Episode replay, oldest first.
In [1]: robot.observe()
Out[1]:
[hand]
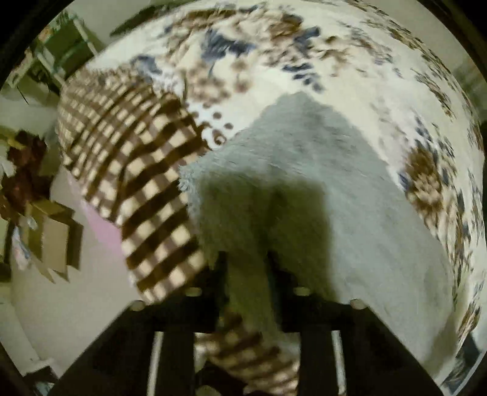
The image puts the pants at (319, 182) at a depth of 0.164 meters.
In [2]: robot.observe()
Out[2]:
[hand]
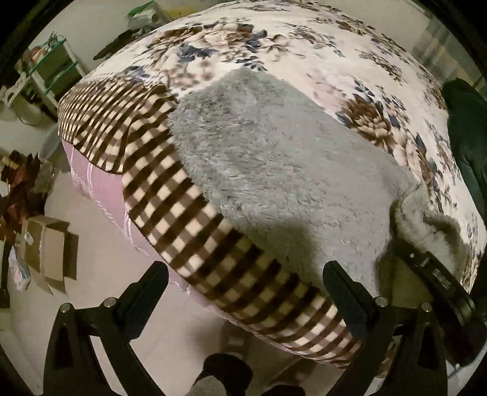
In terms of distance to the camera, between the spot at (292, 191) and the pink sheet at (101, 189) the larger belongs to the pink sheet at (101, 189).
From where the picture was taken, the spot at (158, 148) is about 0.230 meters away.
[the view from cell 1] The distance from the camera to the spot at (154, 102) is 0.202 meters.
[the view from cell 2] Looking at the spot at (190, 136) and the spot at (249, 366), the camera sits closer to the spot at (190, 136).
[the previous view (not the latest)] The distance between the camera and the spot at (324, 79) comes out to 0.219 meters.
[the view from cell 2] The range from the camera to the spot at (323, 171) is 0.214 meters.
